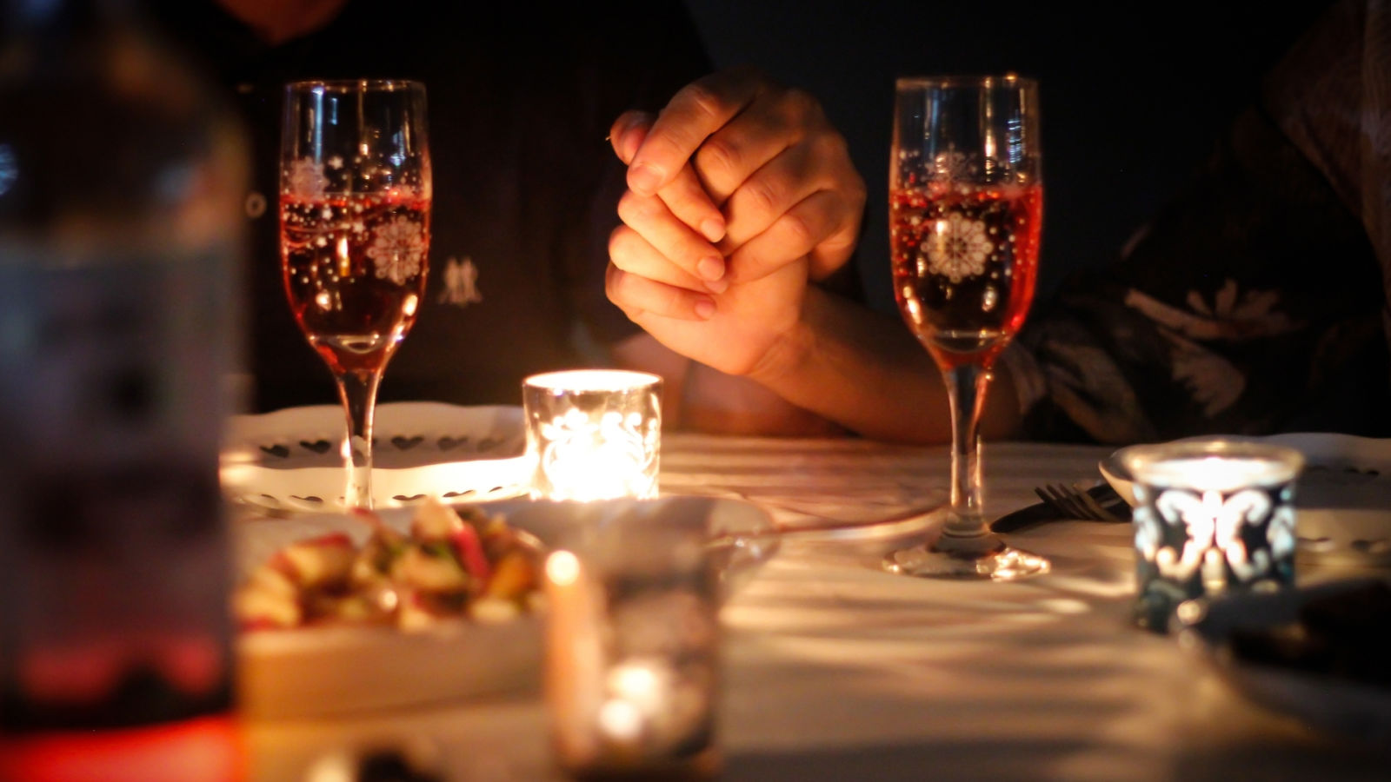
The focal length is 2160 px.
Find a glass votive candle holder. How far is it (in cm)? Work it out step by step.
Position in the image: (633, 647)
Opposite edges: (633, 778), (636, 500)
Apparent size = √((636 - 633)² + (778 - 500)²) = 278 px
Actual size ≈ 7.6 cm
Distance from the camera = focal length × actual size / apparent size = 2160 × 7.6 / 278 = 59.1 cm
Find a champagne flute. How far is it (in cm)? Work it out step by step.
Position in the image: (967, 275)
Opposite edges: (963, 576), (967, 80)
Apparent size = √((967 - 963)² + (576 - 80)²) = 496 px
Actual size ≈ 19.5 cm
Distance from the camera = focal length × actual size / apparent size = 2160 × 19.5 / 496 = 84.9 cm
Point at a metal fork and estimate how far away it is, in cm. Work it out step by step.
Position in the image: (1085, 502)
Opposite edges: (1034, 492), (1128, 511)
Apparent size = √((1128 - 1034)² + (511 - 492)²) = 96 px
Actual size ≈ 4.0 cm
Distance from the camera = focal length × actual size / apparent size = 2160 × 4.0 / 96 = 90.0 cm
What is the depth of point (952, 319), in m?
0.857
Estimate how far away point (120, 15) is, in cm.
54.0
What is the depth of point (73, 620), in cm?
53.1
